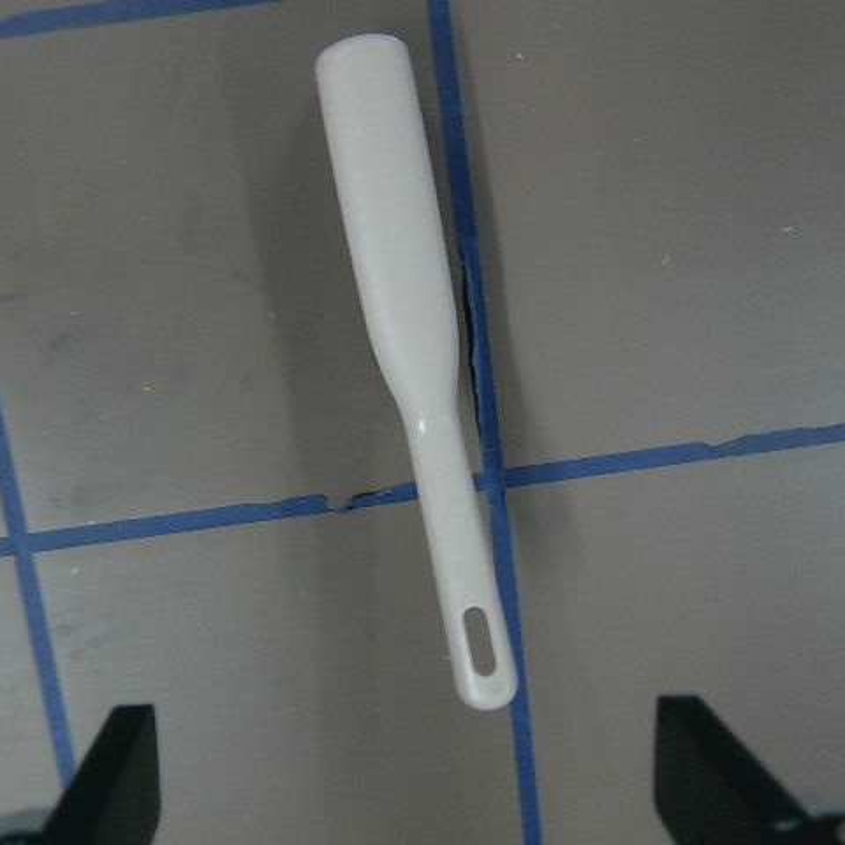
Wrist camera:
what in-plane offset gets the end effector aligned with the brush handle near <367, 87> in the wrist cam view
Left 4 mm; up 174 mm

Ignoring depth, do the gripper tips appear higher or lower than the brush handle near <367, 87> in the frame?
Lower

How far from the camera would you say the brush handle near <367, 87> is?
324 mm

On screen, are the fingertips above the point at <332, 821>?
Yes

